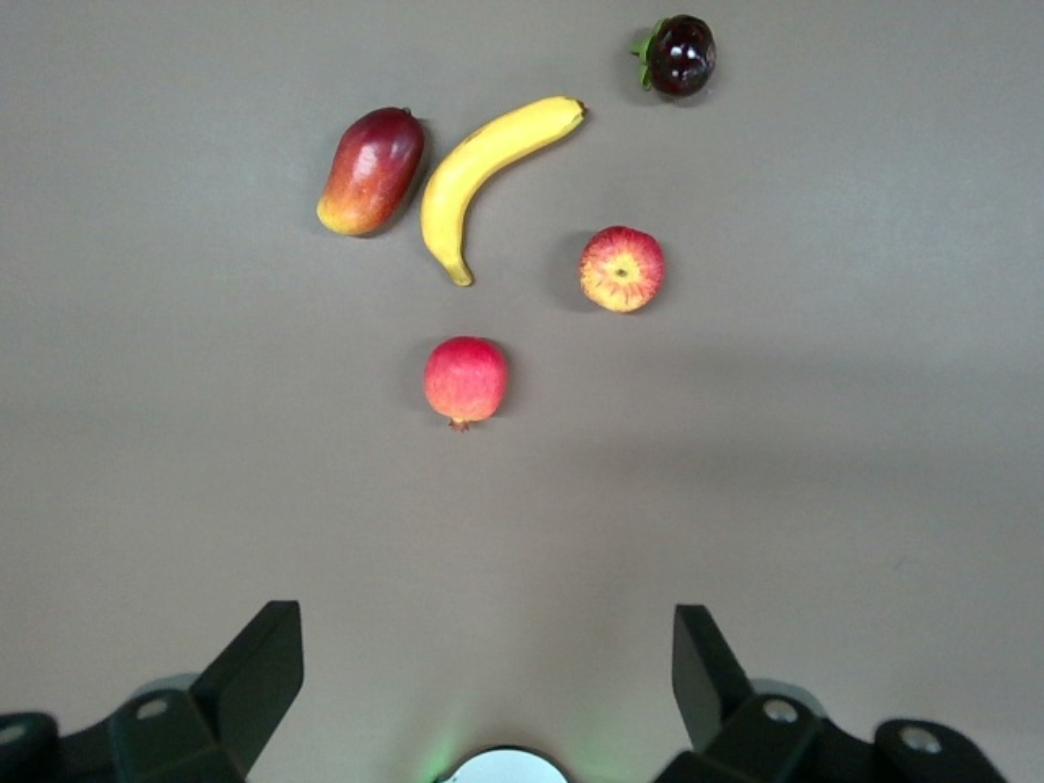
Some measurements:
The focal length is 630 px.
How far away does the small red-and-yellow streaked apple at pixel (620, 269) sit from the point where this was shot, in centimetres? 53.6 cm
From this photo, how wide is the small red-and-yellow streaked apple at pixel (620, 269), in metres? 0.073 m
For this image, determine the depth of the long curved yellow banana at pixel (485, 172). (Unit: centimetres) 55.2 cm
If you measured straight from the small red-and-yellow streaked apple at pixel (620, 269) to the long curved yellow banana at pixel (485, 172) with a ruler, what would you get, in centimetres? 14.7 cm
